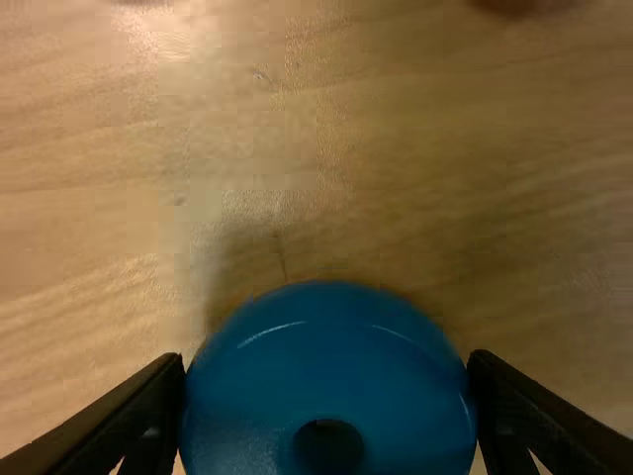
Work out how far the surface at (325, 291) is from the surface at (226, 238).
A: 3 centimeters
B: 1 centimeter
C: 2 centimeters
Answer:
A: 3 centimeters
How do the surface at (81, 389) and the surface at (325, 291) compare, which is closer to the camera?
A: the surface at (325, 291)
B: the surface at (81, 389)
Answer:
A: the surface at (325, 291)
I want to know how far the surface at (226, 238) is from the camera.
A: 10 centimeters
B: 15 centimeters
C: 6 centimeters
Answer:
A: 10 centimeters
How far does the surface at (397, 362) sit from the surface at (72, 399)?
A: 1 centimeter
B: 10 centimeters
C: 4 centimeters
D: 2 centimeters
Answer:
B: 10 centimeters
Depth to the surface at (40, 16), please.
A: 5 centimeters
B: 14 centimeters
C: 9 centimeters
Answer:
C: 9 centimeters
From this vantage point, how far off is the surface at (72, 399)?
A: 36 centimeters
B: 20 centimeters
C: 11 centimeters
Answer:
C: 11 centimeters
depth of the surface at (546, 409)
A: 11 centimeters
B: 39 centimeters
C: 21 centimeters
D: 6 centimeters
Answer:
D: 6 centimeters
